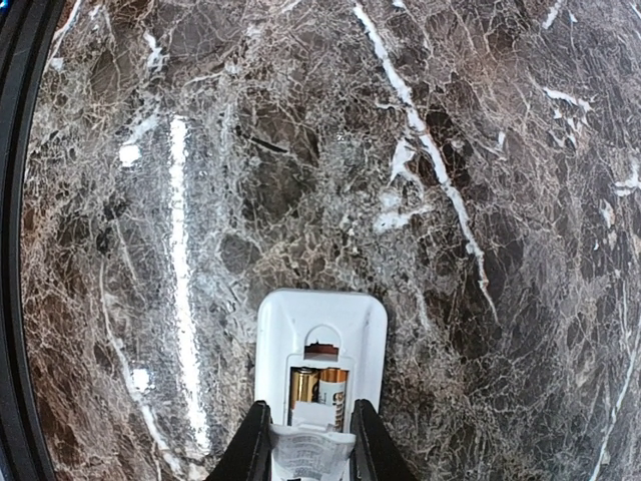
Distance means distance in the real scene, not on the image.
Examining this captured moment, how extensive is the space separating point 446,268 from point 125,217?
147mm

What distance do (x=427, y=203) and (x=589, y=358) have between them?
0.425 ft

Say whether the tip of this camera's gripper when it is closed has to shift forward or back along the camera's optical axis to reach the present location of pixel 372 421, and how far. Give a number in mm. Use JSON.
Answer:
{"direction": "back", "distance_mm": 18}

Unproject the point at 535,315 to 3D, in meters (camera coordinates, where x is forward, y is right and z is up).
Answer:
(0.140, 0.109, -0.036)

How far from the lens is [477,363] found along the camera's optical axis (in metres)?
0.138

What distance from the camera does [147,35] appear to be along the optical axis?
0.502ft

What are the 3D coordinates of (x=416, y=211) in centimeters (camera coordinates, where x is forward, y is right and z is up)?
(14.4, 4.6, 1.3)

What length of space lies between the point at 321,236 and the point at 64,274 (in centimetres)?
12.9

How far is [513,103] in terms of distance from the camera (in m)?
0.150

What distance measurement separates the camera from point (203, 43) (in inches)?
5.98

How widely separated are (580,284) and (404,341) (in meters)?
0.104

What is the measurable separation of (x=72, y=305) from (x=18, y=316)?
45 mm

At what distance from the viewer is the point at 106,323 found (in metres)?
0.139

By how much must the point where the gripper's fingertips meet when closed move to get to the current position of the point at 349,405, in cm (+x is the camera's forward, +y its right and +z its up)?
(2.4, 1.4, -0.9)

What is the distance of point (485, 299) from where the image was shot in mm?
141

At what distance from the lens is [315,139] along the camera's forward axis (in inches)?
5.78

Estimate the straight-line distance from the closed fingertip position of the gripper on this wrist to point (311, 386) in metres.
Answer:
0.024

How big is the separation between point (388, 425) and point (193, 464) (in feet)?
0.306

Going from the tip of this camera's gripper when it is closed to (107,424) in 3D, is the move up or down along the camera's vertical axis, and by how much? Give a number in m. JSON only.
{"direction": "down", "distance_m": 0.040}

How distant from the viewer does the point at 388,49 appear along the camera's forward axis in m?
0.152

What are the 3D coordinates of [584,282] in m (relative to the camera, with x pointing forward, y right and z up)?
(0.141, 0.145, -0.022)

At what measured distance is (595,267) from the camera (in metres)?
0.142
